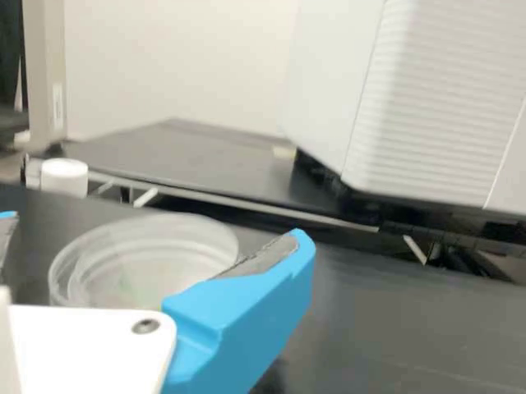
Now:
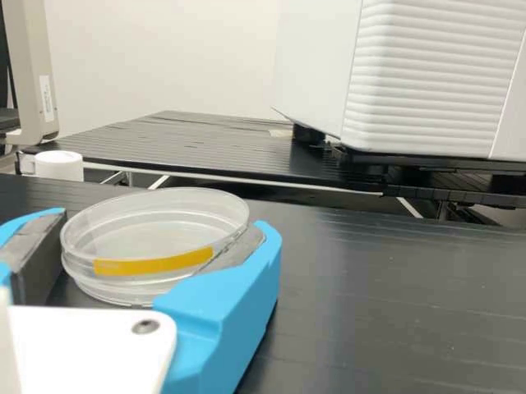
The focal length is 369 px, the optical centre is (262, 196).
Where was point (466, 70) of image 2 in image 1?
[466, 123]
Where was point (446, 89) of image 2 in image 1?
[446, 140]
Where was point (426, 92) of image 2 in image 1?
[427, 141]
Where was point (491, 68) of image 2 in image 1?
[490, 124]
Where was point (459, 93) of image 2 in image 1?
[458, 145]
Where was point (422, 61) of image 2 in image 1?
[425, 112]
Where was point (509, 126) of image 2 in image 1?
[505, 180]
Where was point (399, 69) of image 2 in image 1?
[401, 117]
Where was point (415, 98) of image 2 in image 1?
[415, 146]
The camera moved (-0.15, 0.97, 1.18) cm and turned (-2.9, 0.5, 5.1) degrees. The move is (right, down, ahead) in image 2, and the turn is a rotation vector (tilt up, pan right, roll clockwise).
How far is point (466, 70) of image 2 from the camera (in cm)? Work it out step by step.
In image 1: (466, 123)
Lens distortion: small
Without the rotation = (466, 123) rotated by (2.9, -0.5, -5.1) degrees = (456, 86)
Disparity in y = 86 − 70 = 16 px
Pixels from centre = 86 − 196 = -110 px
Depth = (focal length × move down − pixels from centre × move ahead) ÷ disparity = (369 × 0.97 − (-110) × 1.18) ÷ 16 = (357.93 − (-129.8)) ÷ 16 = 487.73 ÷ 16 = 30.5 cm
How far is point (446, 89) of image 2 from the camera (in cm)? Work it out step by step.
In image 1: (446, 140)
Lens distortion: small
Without the rotation = (446, 140) rotated by (2.9, -0.5, -5.1) degrees = (437, 105)
Disparity in y = 105 − 89 = 16 px
Pixels from centre = 105 − 196 = -91 px
Depth = (focal length × move down − pixels from centre × move ahead) ÷ disparity = (369 × 0.97 − (-91) × 1.18) ÷ 16 = (357.93 − (-107.38)) ÷ 16 = 465.31 ÷ 16 = 29.1 cm
